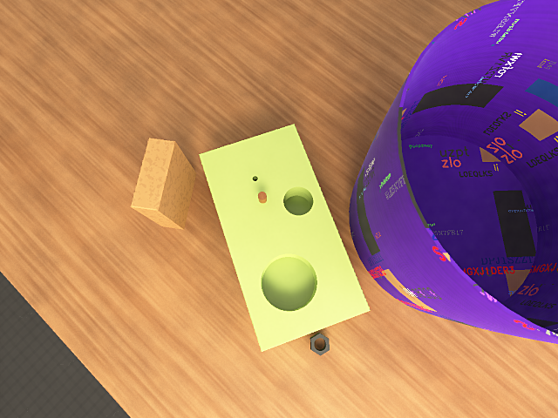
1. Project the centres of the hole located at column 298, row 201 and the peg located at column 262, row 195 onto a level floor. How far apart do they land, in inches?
roughly 1.2 in
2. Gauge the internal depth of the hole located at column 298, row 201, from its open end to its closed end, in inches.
roughly 1.0 in
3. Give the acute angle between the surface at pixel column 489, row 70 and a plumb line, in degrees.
roughly 2°
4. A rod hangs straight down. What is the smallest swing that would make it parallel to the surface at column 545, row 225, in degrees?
roughly 5°
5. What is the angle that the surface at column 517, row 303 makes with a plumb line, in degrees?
roughly 5°
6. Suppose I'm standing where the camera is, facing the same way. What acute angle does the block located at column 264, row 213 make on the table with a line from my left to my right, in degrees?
roughly 70°
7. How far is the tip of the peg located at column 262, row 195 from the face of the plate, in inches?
roughly 0.4 in
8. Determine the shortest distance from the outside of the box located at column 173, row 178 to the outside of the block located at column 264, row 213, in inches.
roughly 0.6 in
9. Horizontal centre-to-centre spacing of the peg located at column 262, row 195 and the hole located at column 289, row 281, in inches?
roughly 2.8 in
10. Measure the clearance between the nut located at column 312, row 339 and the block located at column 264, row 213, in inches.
roughly 0.3 in
